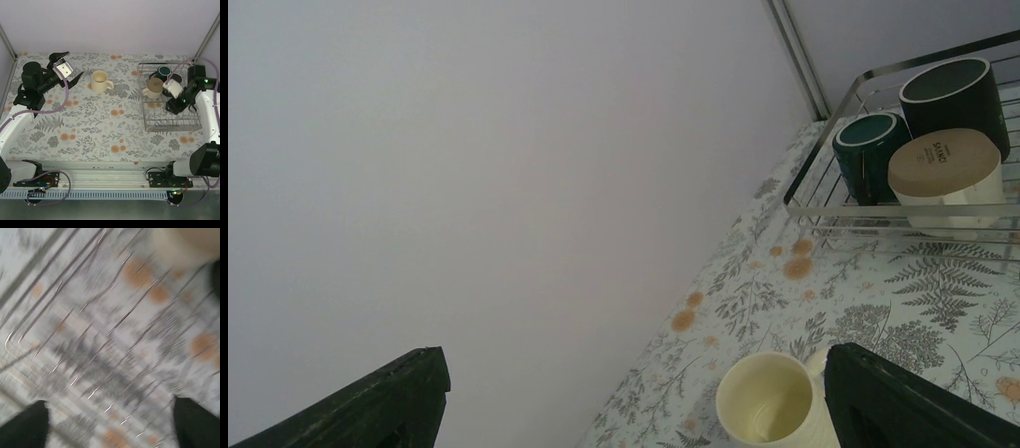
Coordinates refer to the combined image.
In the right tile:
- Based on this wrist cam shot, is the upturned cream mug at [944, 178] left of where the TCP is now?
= nope
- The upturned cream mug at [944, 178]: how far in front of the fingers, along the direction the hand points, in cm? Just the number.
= 30.6
